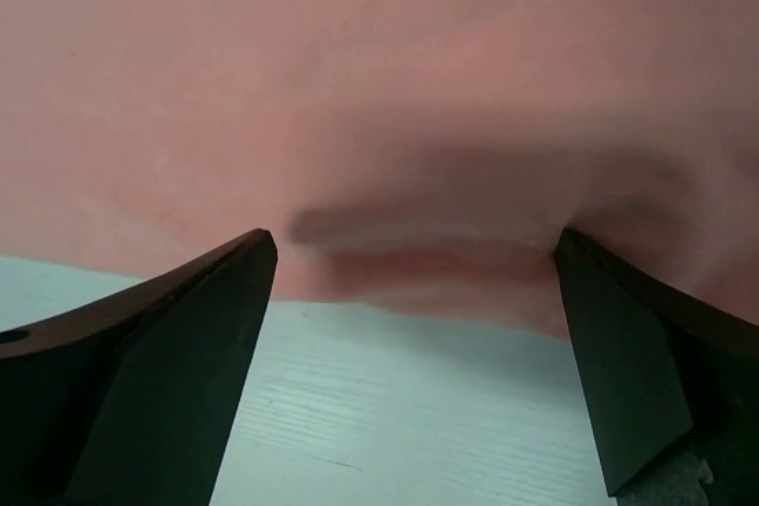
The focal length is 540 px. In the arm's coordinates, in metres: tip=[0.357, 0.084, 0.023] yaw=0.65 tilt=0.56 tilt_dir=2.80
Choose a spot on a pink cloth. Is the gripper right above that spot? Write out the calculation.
Pink cloth: at (413, 61)
Spot straight below the gripper: (429, 227)
Gap right in the image: about -0.004 m
Gap up in the image: about 0.049 m
Image right, in the arm's axes = (cos(yaw), sin(yaw)) = (cos(0.65), sin(0.65)) = (0.796, 0.605)
Image up, in the arm's axes = (-sin(yaw), cos(yaw)) = (-0.605, 0.796)
Move = gap right * image right + gap up * image up = -0.004 * (0.796, 0.605) + 0.049 * (-0.605, 0.796) = (-0.033, 0.037) m
Target = tip + move = (0.357, 0.084) + (-0.033, 0.037) = (0.324, 0.121) m
Distance to move = sqrt((-0.033)^2 + 0.037^2) = 0.050 m
Lined up (within 0.02 m)? 0.050 >= 0.02, so no
